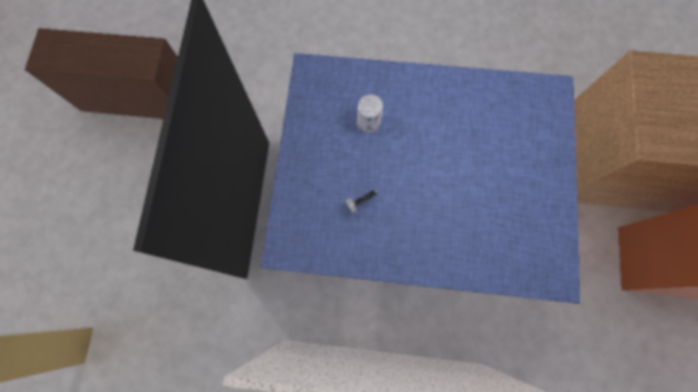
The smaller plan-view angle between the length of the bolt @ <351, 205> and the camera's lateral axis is 30 degrees.
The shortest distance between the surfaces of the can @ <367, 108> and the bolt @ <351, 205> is 19.3 centimeters.
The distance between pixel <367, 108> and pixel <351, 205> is 28.4 centimeters.
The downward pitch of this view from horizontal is 74 degrees.
